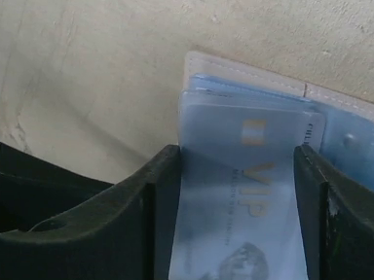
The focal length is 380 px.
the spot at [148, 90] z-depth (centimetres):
20.1
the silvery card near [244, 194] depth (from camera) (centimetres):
15.8
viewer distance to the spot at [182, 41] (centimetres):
17.5
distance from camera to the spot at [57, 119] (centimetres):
26.7
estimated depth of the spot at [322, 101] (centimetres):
14.1
